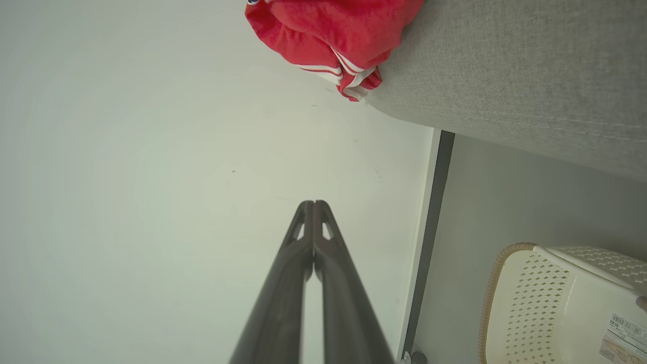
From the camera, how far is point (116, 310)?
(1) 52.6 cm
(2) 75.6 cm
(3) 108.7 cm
2

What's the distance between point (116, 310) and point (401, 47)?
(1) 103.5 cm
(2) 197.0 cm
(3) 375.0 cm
1

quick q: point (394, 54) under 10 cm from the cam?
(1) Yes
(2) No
2

